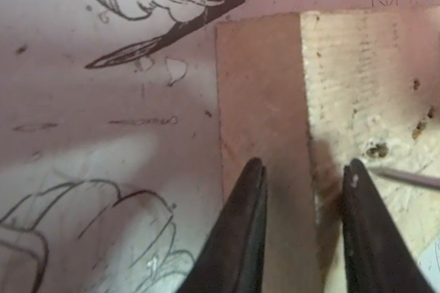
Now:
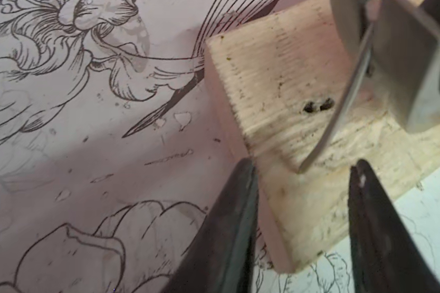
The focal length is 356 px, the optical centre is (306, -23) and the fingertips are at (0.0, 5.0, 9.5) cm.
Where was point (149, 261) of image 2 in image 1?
[81, 274]
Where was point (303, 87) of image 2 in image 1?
[370, 122]
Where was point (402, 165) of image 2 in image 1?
[416, 235]
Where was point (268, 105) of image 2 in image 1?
[342, 137]
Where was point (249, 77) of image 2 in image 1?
[332, 90]
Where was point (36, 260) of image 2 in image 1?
out of view
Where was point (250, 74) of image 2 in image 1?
[333, 87]
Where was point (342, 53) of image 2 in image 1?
[404, 91]
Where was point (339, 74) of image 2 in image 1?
[397, 116]
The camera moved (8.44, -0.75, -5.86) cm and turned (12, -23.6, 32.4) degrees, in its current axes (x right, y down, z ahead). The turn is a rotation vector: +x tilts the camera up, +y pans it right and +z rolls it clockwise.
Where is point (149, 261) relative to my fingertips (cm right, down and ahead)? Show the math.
Match in image 1: (81, 274)
Lens distortion: small
With the camera's turn undone = (81, 274) rotated by (-12, 23.6, -32.4) degrees = (451, 448)
Shift in x = 451 - 149 = 302 px
Pixels from centre = 451 - 306 = 145 px
Depth = (focal length * move right - pixels from centre * move ahead) / shift = (356 * 8.44 - 145 * (-5.86)) / 302 = (3004.64 - (-849.7)) / 302 = 3854.34 / 302 = 12.8 cm
Right of the camera ≈ -5.6 cm
Down from the camera ≈ 9.6 cm
Offset = (right, down, depth) - fingertips = (-5.6, 9.6, 12.8) - (0.0, 5.0, 9.5) = (-5.6, 4.6, 3.3) cm
Between the fingers? no
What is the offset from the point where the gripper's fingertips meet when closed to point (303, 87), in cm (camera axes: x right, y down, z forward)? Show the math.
Match in image 1: (370, 122)
Lens distortion: small
With the camera's turn undone = (370, 122) rotated by (-12, 23.6, -32.4) degrees = (685, 134)
Shift in x = 685 - 303 = 382 px
Pixels from centre = 685 - 306 = 379 px
Depth = (focal length * move right - pixels from centre * move ahead) / shift = (356 * 8.44 - 379 * (-5.86)) / 382 = (3004.64 - (-2220.94)) / 382 = 5225.58 / 382 = 13.7 cm
Right of the camera ≈ -0.1 cm
Down from the camera ≈ 4.0 cm
Offset = (right, down, depth) - fingertips = (-0.1, 4.0, 13.7) - (0.0, 5.0, 9.5) = (-0.1, -1.0, 4.2) cm
Between the fingers? no
